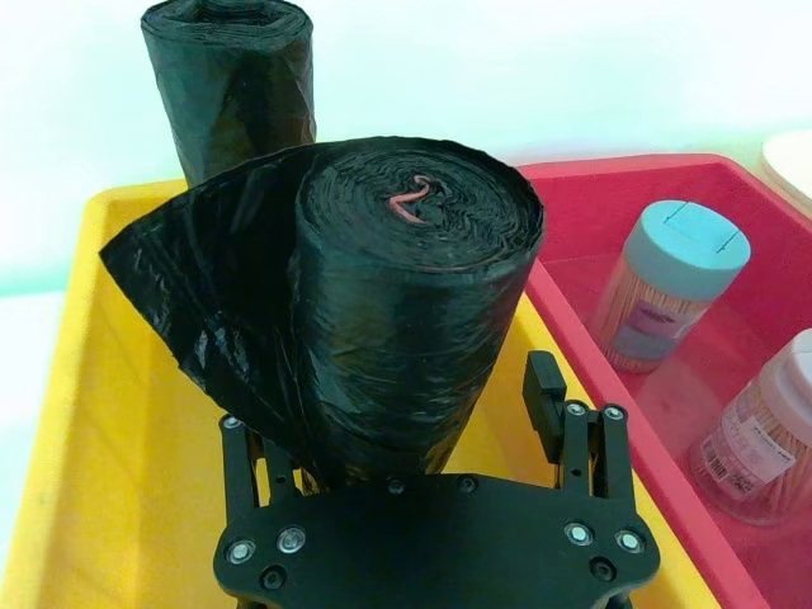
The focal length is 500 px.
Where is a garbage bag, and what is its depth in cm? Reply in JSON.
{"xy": [406, 292], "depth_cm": 8.0}
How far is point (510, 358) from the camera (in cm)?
21.4
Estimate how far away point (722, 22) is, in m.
0.297
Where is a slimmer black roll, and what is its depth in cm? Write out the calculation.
Position in the image: (230, 76)
Edge pixels: (161, 98), (311, 54)
Apparent size = sqrt((311 - 161)^2 + (98 - 54)^2) = 156 px
Actual size ≈ 4.8 cm
Depth = focal length * actual size / apparent size = 500 * 4.8 / 156 = 15.4 cm
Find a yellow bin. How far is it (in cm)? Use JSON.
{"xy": [89, 254], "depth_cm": 20.5}
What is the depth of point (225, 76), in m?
0.140
